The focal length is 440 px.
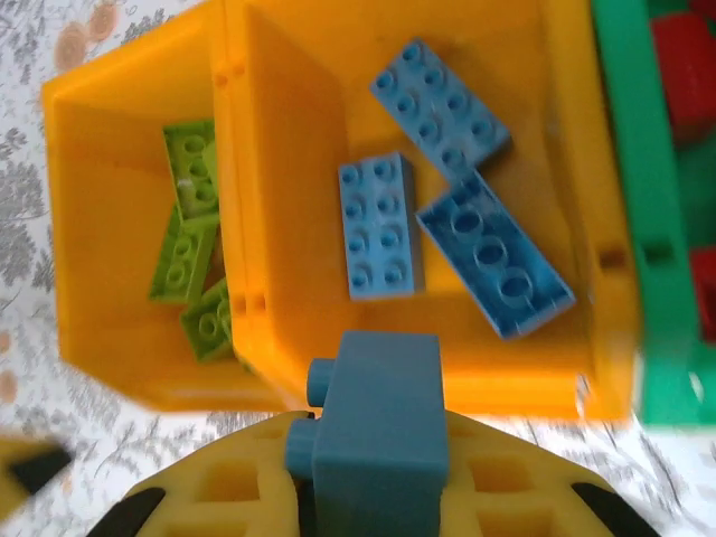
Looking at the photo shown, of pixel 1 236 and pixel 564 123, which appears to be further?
pixel 1 236

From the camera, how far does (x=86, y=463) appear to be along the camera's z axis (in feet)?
1.07

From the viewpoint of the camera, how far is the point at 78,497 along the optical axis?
329 millimetres

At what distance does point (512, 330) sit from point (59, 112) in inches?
9.37

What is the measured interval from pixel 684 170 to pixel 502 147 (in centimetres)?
6.9

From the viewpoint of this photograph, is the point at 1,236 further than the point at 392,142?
Yes

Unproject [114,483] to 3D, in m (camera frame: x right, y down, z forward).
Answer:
(-0.178, 0.155, 0.311)

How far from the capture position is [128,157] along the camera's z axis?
246mm

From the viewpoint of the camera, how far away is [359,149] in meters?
0.22

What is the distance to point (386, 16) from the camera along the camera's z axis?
180 millimetres

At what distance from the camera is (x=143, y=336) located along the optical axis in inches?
9.58

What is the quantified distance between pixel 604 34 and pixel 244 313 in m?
0.14

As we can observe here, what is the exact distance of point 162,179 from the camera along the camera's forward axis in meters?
0.27

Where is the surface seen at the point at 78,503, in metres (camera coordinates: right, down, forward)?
(-0.215, 0.180, 0.329)

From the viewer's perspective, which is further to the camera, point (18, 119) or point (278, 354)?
point (18, 119)

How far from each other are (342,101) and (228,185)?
89 millimetres

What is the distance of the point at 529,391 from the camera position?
0.15 metres
